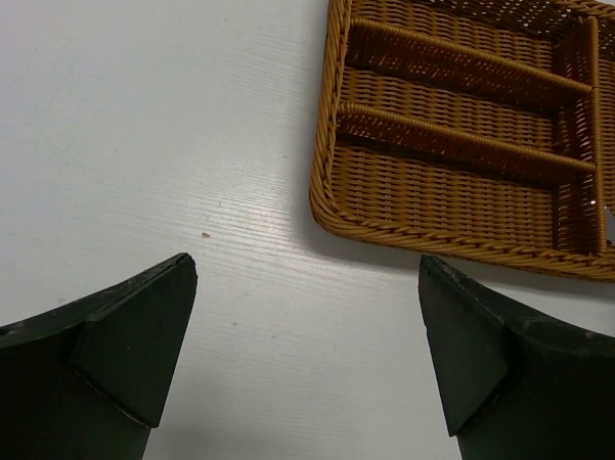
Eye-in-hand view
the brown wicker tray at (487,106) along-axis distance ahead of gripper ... 28 centimeters
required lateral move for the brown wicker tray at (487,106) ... right
